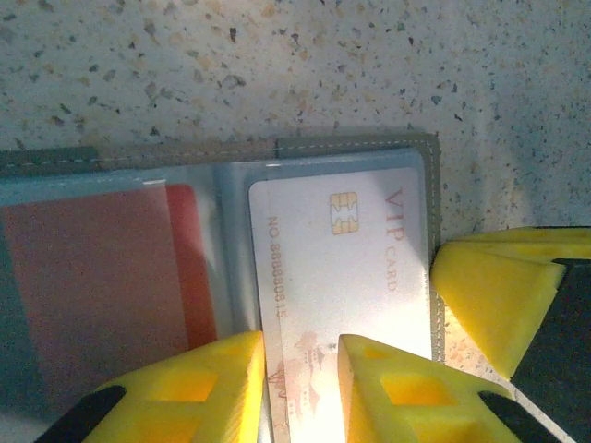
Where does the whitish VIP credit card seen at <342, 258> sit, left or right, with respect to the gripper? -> right
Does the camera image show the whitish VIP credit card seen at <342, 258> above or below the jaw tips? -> above
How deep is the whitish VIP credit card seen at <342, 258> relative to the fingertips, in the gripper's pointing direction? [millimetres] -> 25
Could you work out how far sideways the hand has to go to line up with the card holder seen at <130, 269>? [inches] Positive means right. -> -1.6
